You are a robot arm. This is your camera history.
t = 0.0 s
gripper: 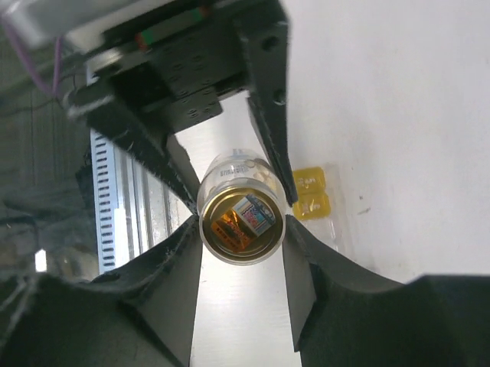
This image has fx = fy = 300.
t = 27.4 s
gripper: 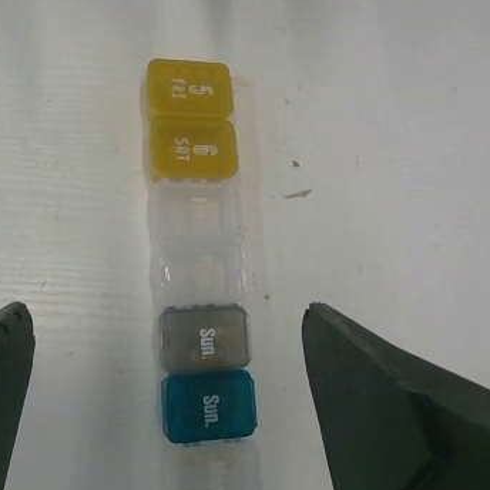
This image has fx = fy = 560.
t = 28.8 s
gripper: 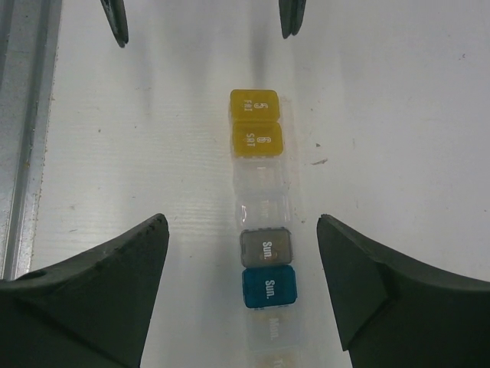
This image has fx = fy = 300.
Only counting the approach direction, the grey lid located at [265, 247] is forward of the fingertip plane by 2.7 cm.
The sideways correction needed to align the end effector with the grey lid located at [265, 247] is 1.6 cm to the right.
